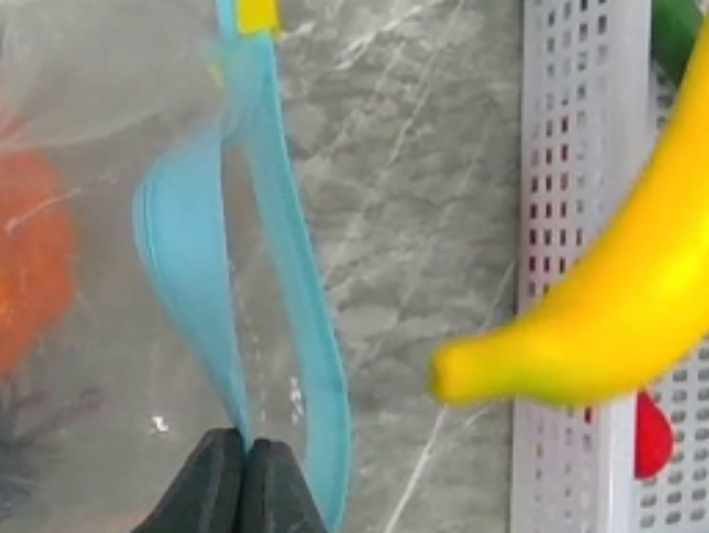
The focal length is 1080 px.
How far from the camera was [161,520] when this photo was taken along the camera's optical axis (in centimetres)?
10.7

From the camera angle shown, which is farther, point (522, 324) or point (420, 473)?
point (420, 473)

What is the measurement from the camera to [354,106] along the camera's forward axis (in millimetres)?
423

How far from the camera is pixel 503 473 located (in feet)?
1.52

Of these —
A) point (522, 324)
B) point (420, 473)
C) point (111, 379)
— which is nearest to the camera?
point (522, 324)

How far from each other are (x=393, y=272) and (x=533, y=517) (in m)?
0.12

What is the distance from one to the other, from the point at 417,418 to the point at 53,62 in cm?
19.8

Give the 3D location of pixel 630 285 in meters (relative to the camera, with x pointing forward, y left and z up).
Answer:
(0.264, -0.066, -0.005)

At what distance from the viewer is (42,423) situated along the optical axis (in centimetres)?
35.7

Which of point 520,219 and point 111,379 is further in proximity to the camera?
point 520,219

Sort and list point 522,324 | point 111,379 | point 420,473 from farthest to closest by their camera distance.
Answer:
1. point 420,473
2. point 111,379
3. point 522,324

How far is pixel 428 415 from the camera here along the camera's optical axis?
0.44 meters

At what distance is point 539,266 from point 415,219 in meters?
0.05

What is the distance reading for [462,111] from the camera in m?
0.45

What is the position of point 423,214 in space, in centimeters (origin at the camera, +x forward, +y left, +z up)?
(44.0, -2.7, 2.0)

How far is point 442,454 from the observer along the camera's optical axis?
447mm

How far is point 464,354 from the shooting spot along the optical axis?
0.850 feet

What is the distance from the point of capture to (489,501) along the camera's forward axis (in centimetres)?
46.0

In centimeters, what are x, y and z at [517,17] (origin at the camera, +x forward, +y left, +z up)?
(46.0, -6.7, 10.2)

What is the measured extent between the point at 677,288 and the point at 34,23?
226 millimetres

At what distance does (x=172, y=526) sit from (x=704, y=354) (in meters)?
0.45
